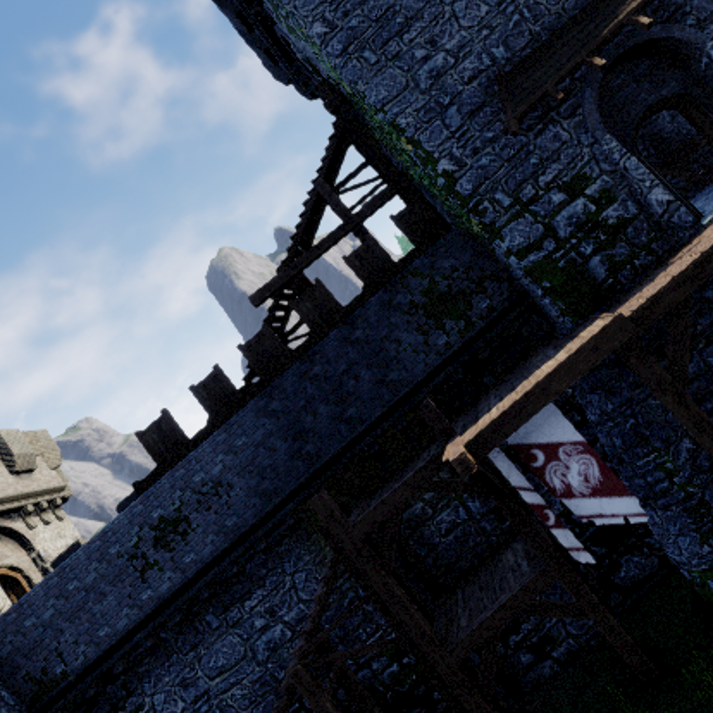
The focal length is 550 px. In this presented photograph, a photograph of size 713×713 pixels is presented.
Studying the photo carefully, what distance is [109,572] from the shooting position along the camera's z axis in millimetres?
16274

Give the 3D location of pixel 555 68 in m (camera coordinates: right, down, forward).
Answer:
(4.57, -6.59, 11.62)

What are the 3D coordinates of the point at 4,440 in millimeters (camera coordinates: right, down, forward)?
(-13513, 3047, 22736)

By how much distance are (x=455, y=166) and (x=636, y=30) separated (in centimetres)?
522

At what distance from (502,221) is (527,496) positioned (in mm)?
6258

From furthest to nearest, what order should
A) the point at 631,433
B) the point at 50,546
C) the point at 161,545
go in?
1. the point at 50,546
2. the point at 161,545
3. the point at 631,433

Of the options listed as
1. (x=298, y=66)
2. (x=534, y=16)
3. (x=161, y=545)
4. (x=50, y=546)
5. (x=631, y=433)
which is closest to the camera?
(x=631, y=433)

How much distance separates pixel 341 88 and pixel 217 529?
12838 mm

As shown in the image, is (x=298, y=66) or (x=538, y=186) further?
(x=298, y=66)

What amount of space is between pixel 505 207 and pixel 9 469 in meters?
21.0

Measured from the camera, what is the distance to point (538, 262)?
491 inches

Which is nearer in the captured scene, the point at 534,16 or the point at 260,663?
the point at 534,16

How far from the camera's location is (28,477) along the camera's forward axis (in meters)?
23.5

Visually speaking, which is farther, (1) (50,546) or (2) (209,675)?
(1) (50,546)

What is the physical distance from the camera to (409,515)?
15.5 meters

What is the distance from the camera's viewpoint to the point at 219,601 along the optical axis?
16.2m

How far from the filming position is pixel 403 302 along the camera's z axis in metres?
15.1

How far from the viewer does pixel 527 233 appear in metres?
12.5

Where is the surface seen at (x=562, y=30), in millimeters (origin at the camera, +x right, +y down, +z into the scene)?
(4901, -7740, 11945)

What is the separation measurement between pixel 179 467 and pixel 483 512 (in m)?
8.36

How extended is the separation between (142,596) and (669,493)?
13.5 meters

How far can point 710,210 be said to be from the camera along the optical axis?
484 inches

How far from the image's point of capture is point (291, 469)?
611 inches
